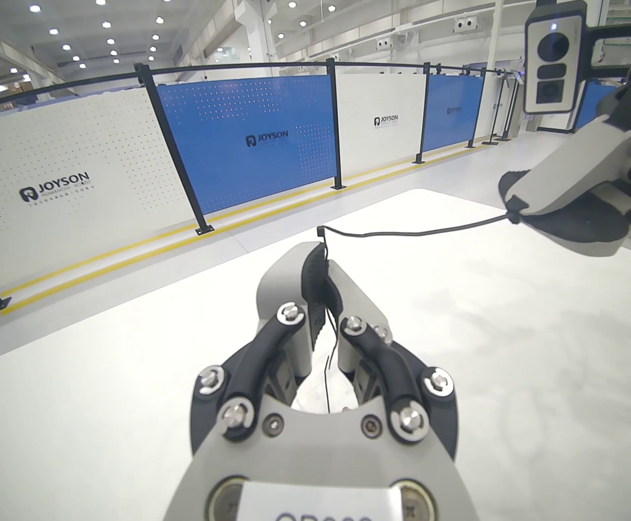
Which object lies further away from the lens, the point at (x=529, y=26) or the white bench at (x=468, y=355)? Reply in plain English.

Measured from the camera, the farther of the point at (x=529, y=26) and the white bench at (x=468, y=355) is the white bench at (x=468, y=355).

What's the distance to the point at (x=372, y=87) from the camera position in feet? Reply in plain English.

By my estimate, the point at (x=372, y=87) is 7.4 ft from the camera.

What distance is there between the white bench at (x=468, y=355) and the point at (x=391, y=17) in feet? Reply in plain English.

A straight line from the white bench at (x=468, y=355) to the point at (x=391, y=17) would be 20.5 ft long.

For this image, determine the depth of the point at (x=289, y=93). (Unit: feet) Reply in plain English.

The distance between the camera and the point at (x=289, y=93) comes out to 6.2 ft.

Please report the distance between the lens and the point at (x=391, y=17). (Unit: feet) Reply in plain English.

The camera depth at the point at (x=391, y=17) is 13.6 ft.

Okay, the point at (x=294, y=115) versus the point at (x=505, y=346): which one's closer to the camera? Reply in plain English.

Measured from the camera, the closer of the point at (x=294, y=115) and the point at (x=505, y=346) is the point at (x=505, y=346).

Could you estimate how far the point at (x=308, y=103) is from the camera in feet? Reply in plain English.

Measured from the camera, the point at (x=308, y=103) is 6.6 ft away.

